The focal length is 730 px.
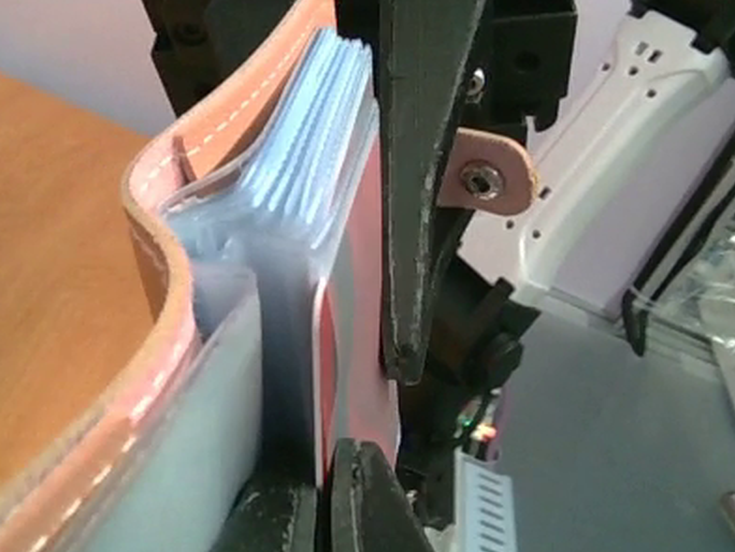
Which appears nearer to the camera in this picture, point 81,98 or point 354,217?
point 354,217

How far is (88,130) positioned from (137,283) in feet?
0.795

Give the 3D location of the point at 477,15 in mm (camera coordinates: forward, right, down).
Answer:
(142, 22, -51)

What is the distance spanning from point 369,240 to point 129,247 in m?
0.531

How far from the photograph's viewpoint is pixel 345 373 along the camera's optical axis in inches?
4.09

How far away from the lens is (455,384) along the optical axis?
51.7 centimetres

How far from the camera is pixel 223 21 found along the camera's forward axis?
0.488ft

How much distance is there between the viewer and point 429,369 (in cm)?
52.3

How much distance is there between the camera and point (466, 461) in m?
0.571

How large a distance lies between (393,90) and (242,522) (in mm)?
90

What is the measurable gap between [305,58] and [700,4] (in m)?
0.399

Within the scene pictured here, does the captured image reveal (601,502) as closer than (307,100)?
No

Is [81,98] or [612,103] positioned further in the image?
[81,98]

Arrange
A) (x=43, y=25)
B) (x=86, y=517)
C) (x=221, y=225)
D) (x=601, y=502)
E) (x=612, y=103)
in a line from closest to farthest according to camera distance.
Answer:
(x=86, y=517) < (x=221, y=225) < (x=612, y=103) < (x=601, y=502) < (x=43, y=25)

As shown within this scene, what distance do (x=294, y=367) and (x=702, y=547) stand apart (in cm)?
61.7

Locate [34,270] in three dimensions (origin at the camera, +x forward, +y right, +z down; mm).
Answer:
(539, -253, -4)

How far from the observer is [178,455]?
72 millimetres

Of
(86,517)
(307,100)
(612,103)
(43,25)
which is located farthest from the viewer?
(43,25)

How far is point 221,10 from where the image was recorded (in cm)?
14.9

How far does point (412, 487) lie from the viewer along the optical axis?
0.515 m

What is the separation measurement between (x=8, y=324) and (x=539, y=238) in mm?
360

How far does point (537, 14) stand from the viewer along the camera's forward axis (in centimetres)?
17.3

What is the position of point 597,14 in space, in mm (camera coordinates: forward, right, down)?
(699, 220, -251)
